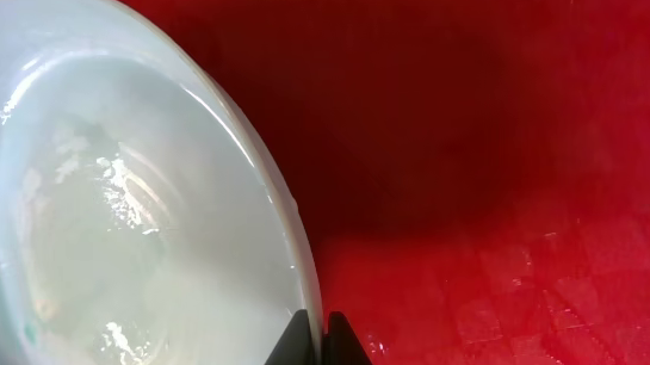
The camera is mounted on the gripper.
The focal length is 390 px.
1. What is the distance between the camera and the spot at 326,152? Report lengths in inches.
about 4.9 in
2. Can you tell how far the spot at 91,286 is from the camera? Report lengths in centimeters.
about 12.3 cm
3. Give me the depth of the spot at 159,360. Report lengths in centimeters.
about 11.6 cm
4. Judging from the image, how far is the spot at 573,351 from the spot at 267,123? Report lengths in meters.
about 0.111 m
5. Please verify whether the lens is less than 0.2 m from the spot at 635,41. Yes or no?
yes
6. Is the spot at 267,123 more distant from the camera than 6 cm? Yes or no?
yes
